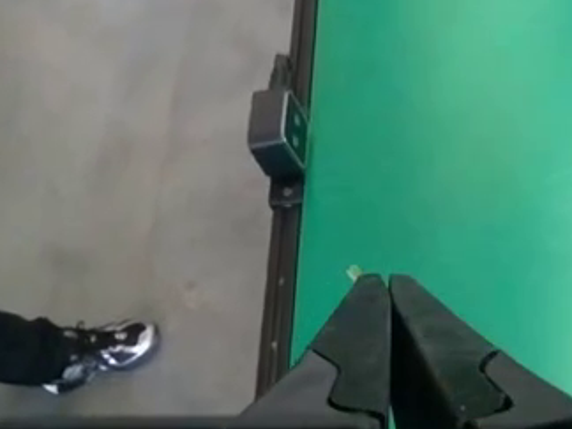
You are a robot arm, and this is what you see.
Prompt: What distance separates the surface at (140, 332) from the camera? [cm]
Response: Estimated at 136.3 cm.

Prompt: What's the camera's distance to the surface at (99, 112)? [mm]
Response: Roughly 1786 mm from the viewpoint.

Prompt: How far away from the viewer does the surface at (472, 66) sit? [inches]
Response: The camera is 16.3 in from the surface at (472, 66).

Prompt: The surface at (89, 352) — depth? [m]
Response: Looks like 1.335 m.

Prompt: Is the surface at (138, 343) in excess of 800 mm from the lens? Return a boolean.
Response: true

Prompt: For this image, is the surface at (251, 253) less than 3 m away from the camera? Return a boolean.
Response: true

